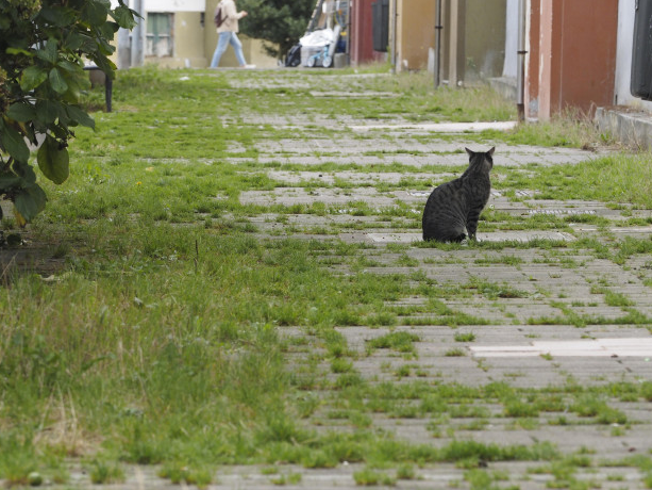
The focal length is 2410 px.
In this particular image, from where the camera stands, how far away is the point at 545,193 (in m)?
22.2

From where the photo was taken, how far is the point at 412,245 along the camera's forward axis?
1719cm

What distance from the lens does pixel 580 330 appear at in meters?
12.3

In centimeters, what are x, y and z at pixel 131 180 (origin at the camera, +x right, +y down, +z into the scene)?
(-183, -60, 2259)

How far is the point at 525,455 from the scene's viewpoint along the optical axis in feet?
28.0

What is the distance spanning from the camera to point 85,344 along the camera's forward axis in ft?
34.0

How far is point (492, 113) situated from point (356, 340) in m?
27.3

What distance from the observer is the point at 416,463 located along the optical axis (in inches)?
331

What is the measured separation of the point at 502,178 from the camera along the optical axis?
2433 centimetres

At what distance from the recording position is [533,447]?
8.66m

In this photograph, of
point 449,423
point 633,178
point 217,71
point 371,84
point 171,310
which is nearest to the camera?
point 449,423

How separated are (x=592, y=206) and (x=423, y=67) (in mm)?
41251

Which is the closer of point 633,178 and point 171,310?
point 171,310

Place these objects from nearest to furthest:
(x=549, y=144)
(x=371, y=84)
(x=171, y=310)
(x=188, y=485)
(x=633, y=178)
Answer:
(x=188, y=485) → (x=171, y=310) → (x=633, y=178) → (x=549, y=144) → (x=371, y=84)

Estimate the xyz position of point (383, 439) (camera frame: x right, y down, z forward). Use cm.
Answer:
(21, 71, 880)

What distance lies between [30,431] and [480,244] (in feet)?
28.8

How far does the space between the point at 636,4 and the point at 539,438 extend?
1554 cm

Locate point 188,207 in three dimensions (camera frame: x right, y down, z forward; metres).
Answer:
(-1.14, -0.31, 20.02)

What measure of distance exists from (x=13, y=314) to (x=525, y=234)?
7.88 meters

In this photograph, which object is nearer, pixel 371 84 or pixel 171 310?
pixel 171 310

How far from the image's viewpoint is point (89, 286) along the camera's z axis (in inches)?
496

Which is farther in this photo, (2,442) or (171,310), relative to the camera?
(171,310)

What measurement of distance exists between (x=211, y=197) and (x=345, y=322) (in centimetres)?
887
